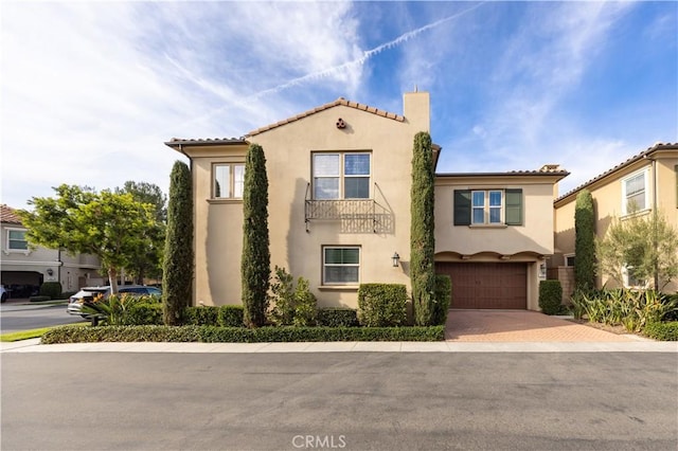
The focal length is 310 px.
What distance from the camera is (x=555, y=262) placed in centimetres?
1762

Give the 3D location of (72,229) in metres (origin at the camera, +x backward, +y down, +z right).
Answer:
(-15.25, 0.18, -13.05)

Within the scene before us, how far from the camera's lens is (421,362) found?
7.32m

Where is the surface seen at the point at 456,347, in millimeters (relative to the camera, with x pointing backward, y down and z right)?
(-8539, 3356, 3211)

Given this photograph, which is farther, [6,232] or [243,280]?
[6,232]

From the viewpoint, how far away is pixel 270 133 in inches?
443

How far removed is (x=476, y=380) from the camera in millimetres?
6168

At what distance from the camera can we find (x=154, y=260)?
19688 mm

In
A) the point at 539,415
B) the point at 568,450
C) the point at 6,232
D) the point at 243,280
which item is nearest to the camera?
the point at 568,450

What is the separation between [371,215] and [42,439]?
8940mm

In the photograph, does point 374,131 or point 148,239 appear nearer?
point 374,131

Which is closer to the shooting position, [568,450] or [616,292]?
[568,450]

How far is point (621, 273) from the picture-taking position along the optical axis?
11.1 m

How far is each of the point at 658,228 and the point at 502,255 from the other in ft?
16.8

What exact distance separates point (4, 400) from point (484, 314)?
48.1 ft

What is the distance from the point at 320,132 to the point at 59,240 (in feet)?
46.0

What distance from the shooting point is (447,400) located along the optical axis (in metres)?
5.29

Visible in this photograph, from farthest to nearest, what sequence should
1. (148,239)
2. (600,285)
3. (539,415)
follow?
1. (148,239)
2. (600,285)
3. (539,415)

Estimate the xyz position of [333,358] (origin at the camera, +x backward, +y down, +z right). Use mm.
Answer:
(-7750, 3310, -145)

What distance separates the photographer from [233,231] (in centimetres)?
1145

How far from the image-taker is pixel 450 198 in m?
14.2

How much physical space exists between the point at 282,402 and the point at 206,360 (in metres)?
3.50

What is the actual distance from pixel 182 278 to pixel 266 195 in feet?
13.2
